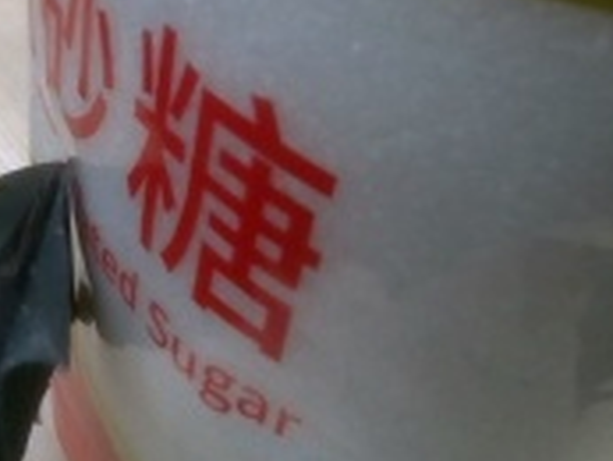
Which is farther out, the bag at pixel (x=540, y=182) or point (x=23, y=8)?
Point (x=23, y=8).
Please tell me the depth of point (x=487, y=140) as seen from the camera. A rough figure will do. Say it as you would aloud.
Four centimetres.
Estimate depth: point (x=15, y=44). A rough figure will do. Say it as you would aloud.
Twenty-seven centimetres.
Please report the distance between the lens and point (x=526, y=140). A rough figure will do. Say it as you would aloud.
Four centimetres.
For this image, is point (x=536, y=179) less than 2 centimetres away from the camera? Return a boolean.
False
i need the depth for point (x=497, y=132)
A rough figure will do. Say it as you would aloud.
Four centimetres.
